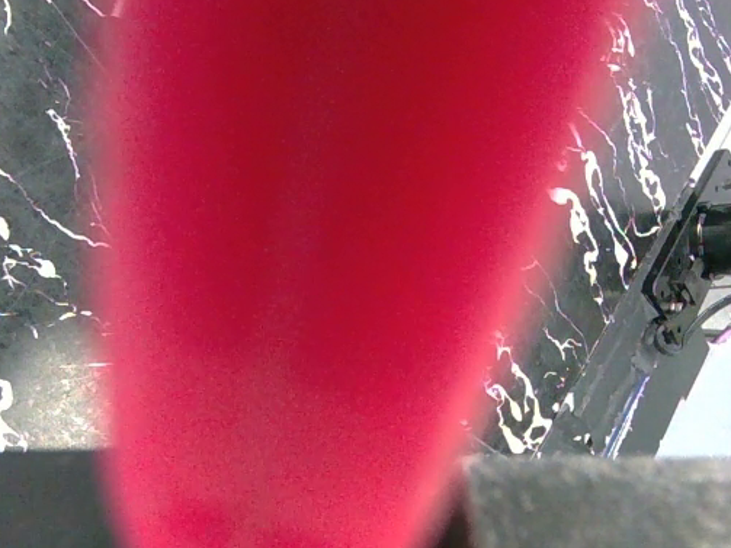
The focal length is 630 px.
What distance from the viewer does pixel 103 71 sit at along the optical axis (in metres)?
0.244

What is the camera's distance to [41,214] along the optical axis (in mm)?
229

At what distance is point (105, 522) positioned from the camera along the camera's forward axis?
31mm

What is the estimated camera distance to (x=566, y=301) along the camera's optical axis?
43.6cm

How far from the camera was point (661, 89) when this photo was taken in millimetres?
530

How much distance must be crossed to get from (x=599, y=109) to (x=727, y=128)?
23.1 cm

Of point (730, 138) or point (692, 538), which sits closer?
point (692, 538)

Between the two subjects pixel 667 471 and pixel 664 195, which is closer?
pixel 667 471

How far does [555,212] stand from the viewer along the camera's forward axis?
43.2 centimetres

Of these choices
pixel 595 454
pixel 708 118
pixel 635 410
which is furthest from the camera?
pixel 708 118

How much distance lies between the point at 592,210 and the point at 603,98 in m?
0.087

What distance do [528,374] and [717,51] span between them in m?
0.411

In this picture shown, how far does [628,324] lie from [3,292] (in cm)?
42.8

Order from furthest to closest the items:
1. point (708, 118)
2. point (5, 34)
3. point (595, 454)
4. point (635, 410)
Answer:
point (708, 118)
point (635, 410)
point (595, 454)
point (5, 34)

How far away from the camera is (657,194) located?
0.522m

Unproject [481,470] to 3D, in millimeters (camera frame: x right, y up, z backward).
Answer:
(6, -10, -34)

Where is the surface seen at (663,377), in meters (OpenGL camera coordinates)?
(0.243, -0.084, -0.519)

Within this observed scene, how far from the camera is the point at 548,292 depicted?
0.423m

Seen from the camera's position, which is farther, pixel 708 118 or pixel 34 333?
pixel 708 118

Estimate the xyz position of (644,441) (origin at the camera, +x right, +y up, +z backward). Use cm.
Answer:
(21.8, -13.1, -49.8)

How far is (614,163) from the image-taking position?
1.578 ft

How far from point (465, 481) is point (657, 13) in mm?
599

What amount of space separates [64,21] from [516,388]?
31.7 centimetres
